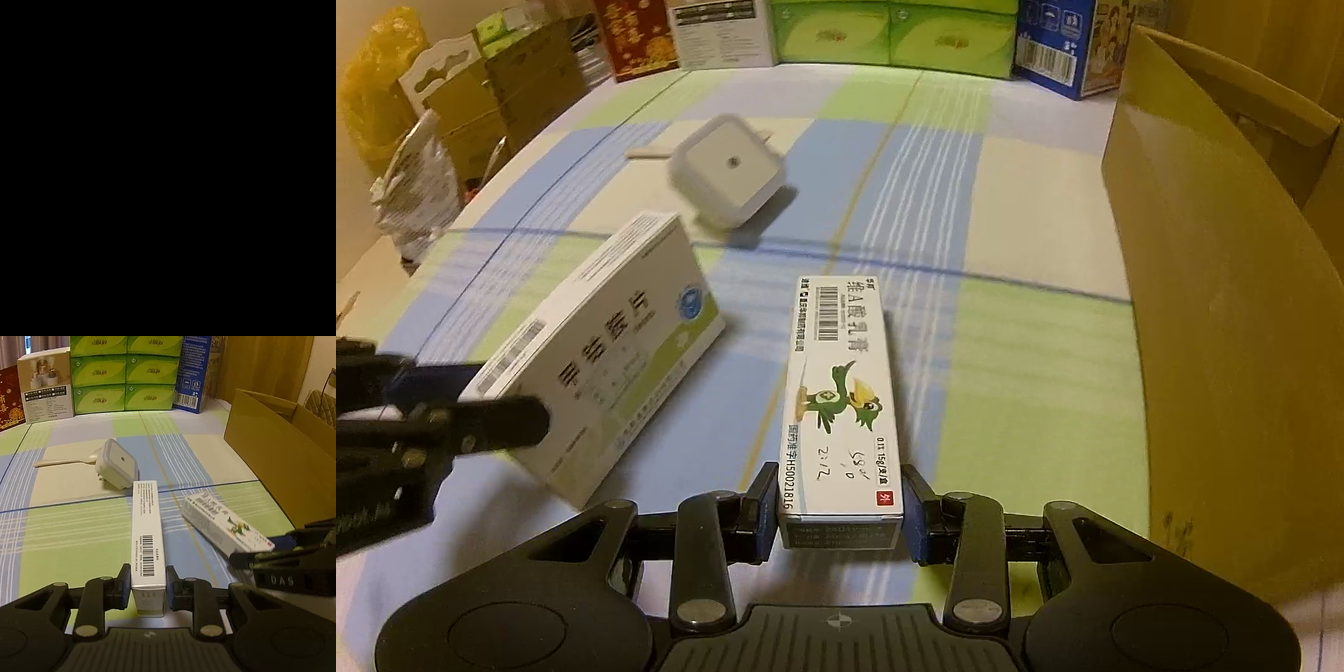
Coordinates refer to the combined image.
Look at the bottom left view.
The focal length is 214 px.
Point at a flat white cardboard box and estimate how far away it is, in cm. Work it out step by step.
Pixel: (147, 542)
Opposite edges: (131, 549), (163, 548)
Apparent span = √((163 − 131)² + (549 − 548)²) = 32 px
Actual span ≈ 2.4 cm
Depth = focal length × actual span ÷ apparent span = 214 × 2.4 ÷ 32 = 16.1 cm
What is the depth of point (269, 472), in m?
0.325
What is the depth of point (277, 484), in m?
0.310
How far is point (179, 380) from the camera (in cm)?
48.9
